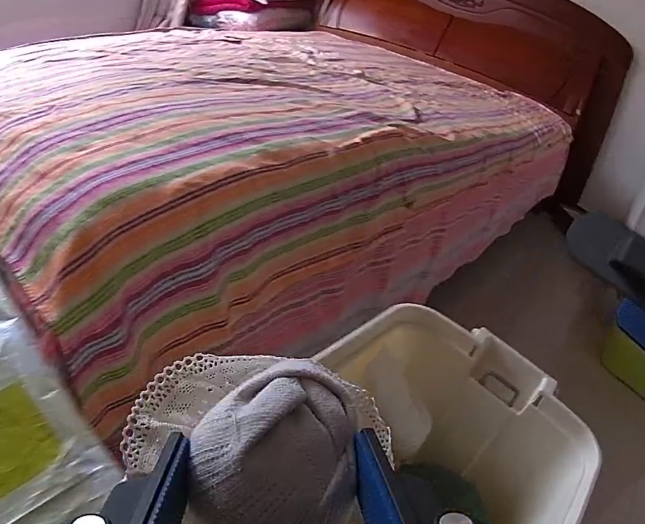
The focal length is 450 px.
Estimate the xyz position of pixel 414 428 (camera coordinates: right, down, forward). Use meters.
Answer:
(0.062, 0.107, 0.273)

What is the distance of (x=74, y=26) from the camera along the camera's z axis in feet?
7.18

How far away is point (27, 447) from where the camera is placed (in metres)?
0.15

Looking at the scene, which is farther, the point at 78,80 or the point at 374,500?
the point at 78,80

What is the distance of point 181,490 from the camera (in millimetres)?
92

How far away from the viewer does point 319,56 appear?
1429 millimetres

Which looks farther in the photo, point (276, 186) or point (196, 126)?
point (196, 126)

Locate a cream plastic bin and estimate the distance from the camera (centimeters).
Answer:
(548, 452), 24.3 centimeters

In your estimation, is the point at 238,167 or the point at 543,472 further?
the point at 238,167

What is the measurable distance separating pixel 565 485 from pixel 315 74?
1.00m

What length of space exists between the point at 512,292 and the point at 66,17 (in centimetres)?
279.5

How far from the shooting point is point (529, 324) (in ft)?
3.96

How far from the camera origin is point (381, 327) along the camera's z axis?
0.890 ft

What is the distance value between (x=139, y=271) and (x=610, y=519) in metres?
1.00

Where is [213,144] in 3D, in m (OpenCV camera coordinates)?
(-0.115, -0.130, 0.463)

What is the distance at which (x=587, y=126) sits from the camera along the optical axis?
5.625 feet

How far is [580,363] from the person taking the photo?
111.4cm

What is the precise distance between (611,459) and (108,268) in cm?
111.5

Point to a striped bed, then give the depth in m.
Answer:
[242, 161], 0.439 m
